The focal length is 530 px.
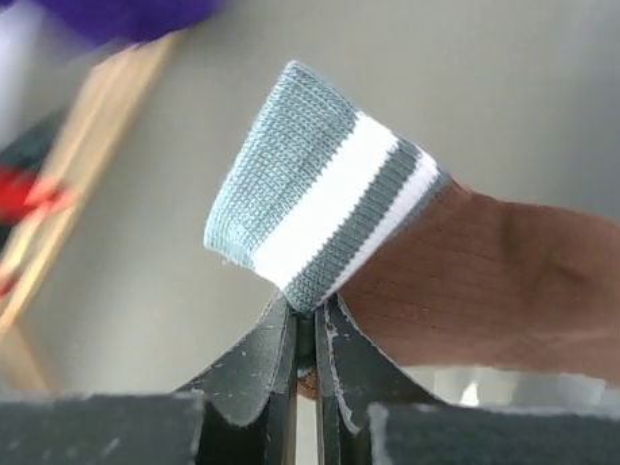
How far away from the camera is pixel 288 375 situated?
8.7 centimetres

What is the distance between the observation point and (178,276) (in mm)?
539

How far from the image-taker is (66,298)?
2.092ft

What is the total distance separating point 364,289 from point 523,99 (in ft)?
0.941

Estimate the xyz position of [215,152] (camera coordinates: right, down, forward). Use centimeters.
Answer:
(-9.4, -8.0, 53.0)

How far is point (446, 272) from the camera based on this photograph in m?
0.158

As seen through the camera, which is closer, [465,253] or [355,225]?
[355,225]

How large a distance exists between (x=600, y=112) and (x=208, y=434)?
37.7cm

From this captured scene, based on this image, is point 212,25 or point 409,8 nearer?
point 409,8

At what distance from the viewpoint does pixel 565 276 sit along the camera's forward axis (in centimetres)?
16.8

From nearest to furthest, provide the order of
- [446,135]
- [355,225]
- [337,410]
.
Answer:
[337,410] < [355,225] < [446,135]

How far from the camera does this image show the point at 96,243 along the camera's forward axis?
0.619 meters

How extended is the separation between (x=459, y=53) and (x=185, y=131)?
0.293 m

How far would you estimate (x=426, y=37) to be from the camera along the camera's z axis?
41.8 centimetres

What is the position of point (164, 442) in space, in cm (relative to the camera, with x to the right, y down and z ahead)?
(-0.9, 1.3, 3.3)

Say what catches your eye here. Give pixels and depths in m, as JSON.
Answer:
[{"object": "brown sock", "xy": [512, 284], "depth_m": 0.165}]

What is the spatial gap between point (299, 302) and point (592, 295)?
0.340 feet

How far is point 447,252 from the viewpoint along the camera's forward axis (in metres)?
0.158
